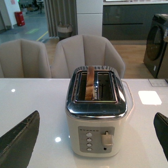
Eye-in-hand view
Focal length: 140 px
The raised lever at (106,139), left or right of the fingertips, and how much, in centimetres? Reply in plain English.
The lateral move that lines the hand up with the raised lever at (106,139) is 4.3 centimetres to the right.

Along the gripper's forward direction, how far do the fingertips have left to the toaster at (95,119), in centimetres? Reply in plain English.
In the gripper's forward direction, the gap from the tips to the toaster at (95,119) measures 15.1 centimetres.

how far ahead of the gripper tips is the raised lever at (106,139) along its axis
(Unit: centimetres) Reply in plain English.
Projected onto the approach axis, the distance from the fingertips to the raised lever at (106,139) comes to 14.5 centimetres.

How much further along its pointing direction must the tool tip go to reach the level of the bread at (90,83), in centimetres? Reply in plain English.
Moving straight along its axis, the tool tip reaches the level of the bread at (90,83) after 24.3 centimetres.

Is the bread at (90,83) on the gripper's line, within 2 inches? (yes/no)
no

